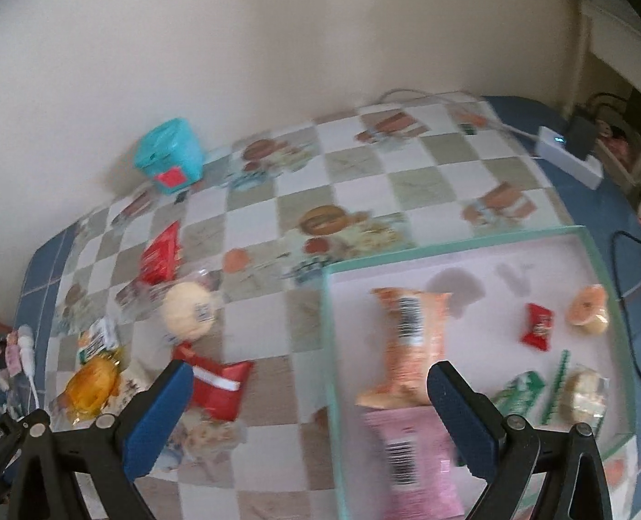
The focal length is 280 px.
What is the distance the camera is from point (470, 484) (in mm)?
147

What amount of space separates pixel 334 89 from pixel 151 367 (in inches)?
17.54

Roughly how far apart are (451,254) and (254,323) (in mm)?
194

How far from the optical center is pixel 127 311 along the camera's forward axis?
29.7 centimetres

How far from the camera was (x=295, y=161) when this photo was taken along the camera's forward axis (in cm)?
36.2

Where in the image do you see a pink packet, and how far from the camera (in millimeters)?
(413, 465), 140 millimeters

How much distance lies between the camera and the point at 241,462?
192 millimetres

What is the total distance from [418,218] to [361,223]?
61 millimetres

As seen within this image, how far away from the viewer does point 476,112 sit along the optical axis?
34.1 cm

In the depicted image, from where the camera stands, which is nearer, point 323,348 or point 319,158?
point 323,348

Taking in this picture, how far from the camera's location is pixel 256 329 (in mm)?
254

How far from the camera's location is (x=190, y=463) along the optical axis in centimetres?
19.5

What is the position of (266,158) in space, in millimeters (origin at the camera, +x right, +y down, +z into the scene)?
(-75, -146, 380)

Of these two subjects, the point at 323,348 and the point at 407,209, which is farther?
the point at 407,209

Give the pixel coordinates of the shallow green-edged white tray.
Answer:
(331,323)

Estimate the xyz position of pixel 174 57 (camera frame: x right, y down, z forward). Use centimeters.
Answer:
(-19.6, -28.7, 27.7)

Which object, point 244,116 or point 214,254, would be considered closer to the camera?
point 214,254

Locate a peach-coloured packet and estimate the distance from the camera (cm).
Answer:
(413,341), 18.0 cm

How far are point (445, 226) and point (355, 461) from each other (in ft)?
0.768

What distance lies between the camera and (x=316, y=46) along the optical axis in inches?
12.24
